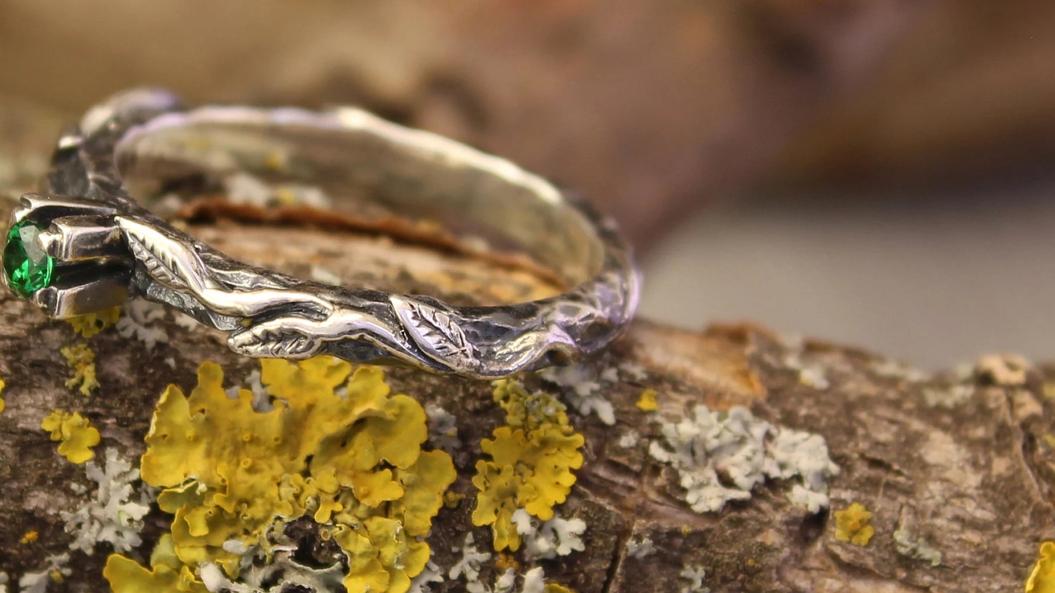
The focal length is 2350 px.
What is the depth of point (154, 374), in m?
0.084
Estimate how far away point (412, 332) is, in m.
0.081
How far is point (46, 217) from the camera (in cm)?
8.2
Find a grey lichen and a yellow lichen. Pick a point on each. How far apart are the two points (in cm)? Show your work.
Grey lichen: pixel (742, 459), depth: about 8.6 cm
Yellow lichen: pixel (301, 466), depth: about 8.3 cm
Gap across the image: about 1.6 cm
Depth gap = 8.6 - 8.3 = 0.3 cm
Total distance = sqrt(gap across the image^2 + depth gap^2) = sqrt(1.6^2 + 0.3^2) = 1.6 cm
